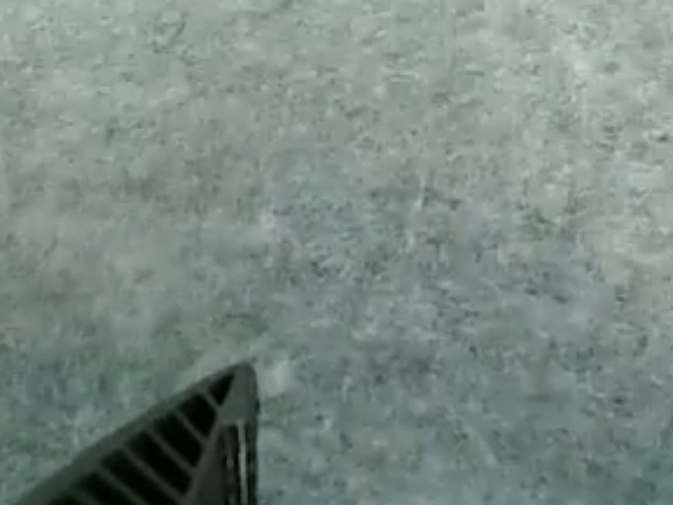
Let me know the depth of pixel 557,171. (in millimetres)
roughly 234mm
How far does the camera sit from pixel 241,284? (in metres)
roughly 0.230m
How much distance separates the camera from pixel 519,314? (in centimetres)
roughly 21.9cm
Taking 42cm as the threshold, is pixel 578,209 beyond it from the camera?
no
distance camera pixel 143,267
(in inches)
roughly 9.2in
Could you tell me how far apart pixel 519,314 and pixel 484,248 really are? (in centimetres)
roughly 1.7cm
